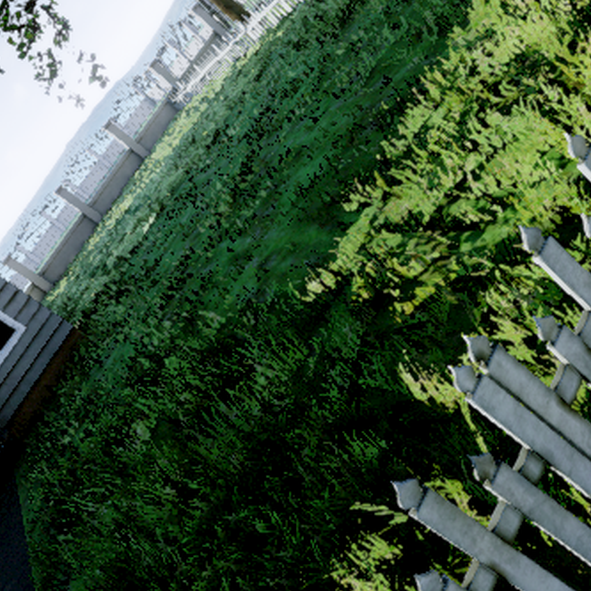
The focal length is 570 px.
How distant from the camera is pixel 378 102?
250 inches

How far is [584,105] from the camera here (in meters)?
3.62

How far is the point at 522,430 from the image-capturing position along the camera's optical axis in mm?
1903

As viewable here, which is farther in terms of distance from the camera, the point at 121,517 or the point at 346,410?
the point at 121,517

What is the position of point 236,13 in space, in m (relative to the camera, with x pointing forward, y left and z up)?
(19.39, 2.13, 9.95)

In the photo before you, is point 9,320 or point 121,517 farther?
point 9,320

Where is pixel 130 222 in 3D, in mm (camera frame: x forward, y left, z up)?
(14624, 4470, 1969)

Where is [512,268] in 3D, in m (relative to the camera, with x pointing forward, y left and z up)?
(3.49, -1.19, 0.17)

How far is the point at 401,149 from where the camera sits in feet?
17.2

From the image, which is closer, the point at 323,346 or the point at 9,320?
the point at 323,346

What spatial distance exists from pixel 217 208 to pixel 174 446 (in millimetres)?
4798

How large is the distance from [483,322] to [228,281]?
3.69 m

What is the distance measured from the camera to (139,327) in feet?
26.6

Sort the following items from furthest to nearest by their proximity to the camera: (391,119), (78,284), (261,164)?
(78,284), (261,164), (391,119)

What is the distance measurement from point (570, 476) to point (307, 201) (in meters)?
4.55

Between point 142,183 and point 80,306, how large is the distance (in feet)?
18.9

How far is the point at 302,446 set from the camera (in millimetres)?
3767

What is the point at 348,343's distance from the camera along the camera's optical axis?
165 inches

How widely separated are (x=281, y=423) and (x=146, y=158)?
65.9ft

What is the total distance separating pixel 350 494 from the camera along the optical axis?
3256 mm

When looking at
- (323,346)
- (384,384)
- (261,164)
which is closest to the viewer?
(384,384)

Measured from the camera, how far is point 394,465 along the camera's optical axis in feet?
10.4

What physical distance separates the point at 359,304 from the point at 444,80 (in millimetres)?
2651
